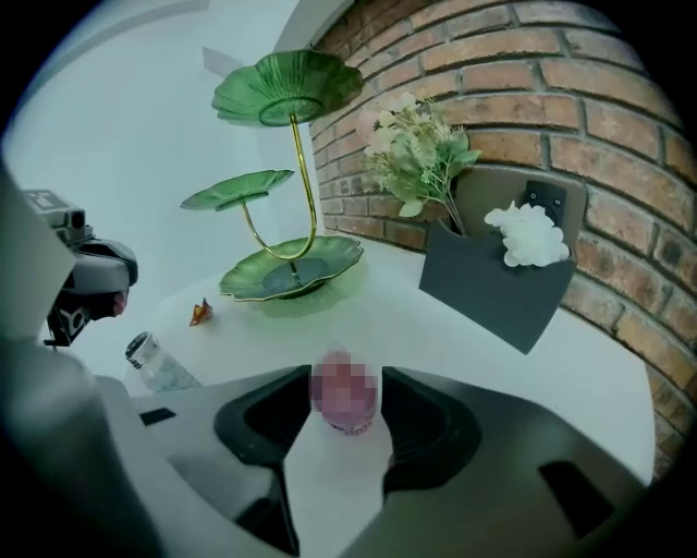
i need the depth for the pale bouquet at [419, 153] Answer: 14.6 cm
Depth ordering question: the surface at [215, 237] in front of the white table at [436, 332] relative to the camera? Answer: no
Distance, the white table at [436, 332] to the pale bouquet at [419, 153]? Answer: 19.9 cm
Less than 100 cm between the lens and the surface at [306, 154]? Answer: yes
